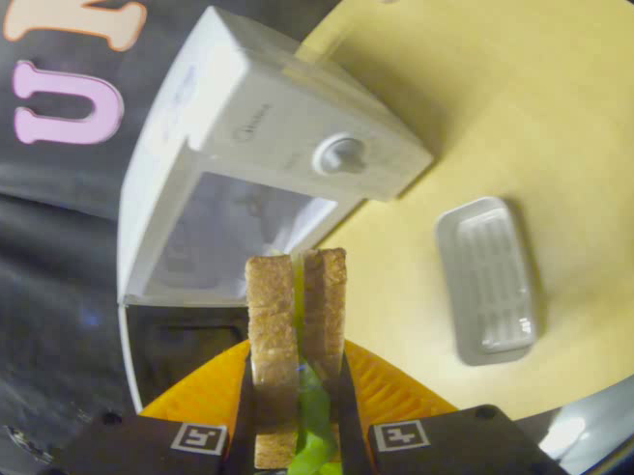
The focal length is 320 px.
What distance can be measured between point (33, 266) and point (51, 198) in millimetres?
257

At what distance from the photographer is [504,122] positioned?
271mm

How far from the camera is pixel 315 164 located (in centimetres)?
25.7

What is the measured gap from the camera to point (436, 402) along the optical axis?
0.280ft

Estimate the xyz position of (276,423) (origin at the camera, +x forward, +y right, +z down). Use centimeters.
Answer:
(9.6, -1.3, 8.0)

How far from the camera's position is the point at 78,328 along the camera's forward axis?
32.43 inches

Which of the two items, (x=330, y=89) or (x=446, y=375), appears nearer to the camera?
(x=330, y=89)

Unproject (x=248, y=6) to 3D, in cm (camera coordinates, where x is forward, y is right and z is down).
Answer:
(40.6, -11.6, -48.4)

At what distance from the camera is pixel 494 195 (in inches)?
11.15

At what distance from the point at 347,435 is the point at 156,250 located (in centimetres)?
31.8

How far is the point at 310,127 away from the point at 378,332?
0.29 meters

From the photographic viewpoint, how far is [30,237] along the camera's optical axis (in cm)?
61.7

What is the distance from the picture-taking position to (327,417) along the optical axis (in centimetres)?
9.6

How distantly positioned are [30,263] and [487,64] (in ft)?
3.92

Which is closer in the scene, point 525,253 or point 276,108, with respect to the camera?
point 276,108

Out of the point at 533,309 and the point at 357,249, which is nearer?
the point at 533,309

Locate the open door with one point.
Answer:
(175, 344)

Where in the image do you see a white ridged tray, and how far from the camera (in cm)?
[486,281], 27.2 cm

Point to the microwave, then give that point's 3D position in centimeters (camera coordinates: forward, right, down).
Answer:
[273,112], at (19.9, -2.9, -10.0)

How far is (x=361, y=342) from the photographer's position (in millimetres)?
387
